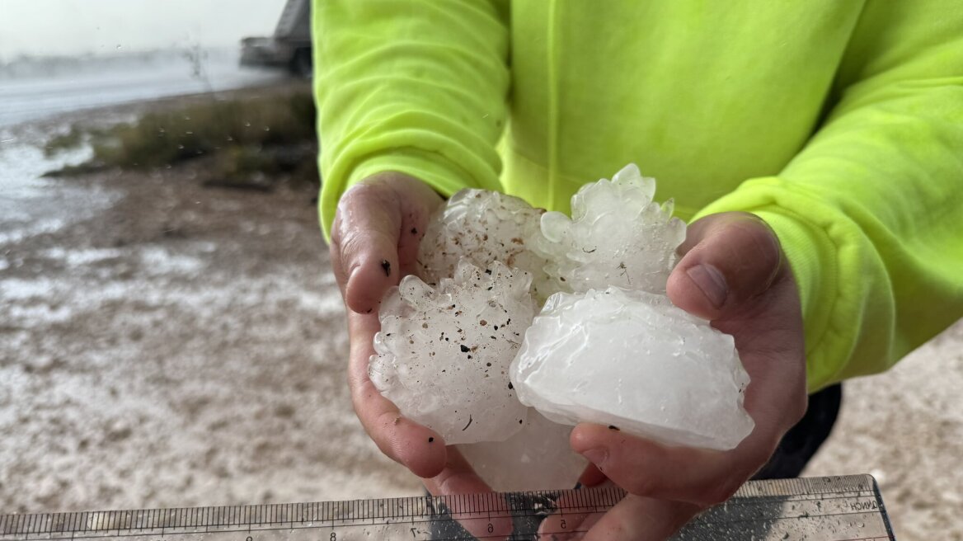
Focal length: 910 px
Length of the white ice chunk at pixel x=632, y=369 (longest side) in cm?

Approximately 7.8cm

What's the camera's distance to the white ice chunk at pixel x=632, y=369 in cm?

Approximately 31.3cm

